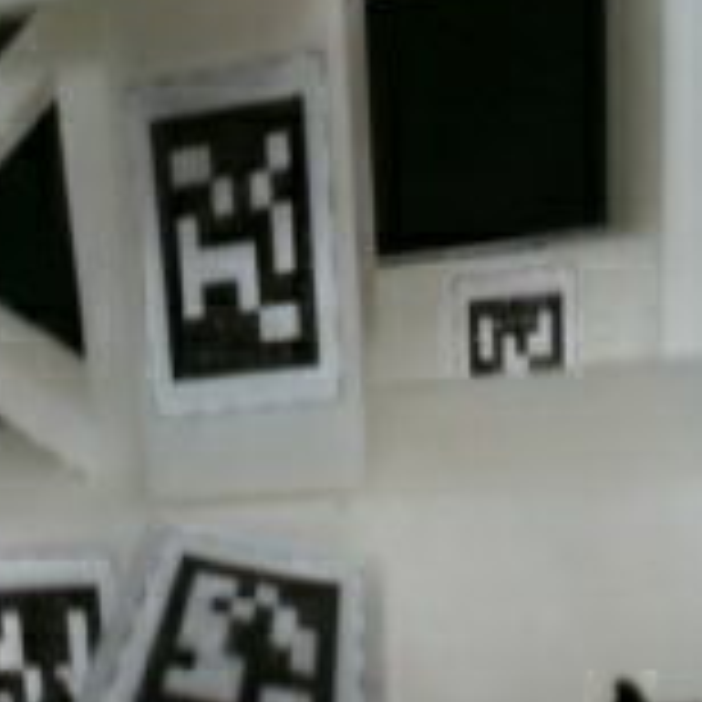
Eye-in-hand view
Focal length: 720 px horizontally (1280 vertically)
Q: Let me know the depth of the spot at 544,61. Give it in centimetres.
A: 18.5 centimeters.
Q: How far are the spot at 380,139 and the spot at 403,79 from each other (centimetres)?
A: 1.0 centimeters.
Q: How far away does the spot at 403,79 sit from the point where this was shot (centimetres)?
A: 18.3 centimeters.
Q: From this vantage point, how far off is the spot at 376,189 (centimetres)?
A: 18.5 centimeters.
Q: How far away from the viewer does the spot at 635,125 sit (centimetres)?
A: 16.9 centimeters.
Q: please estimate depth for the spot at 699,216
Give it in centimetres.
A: 16.0 centimeters.
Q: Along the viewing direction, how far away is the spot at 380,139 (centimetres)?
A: 18.4 centimeters.
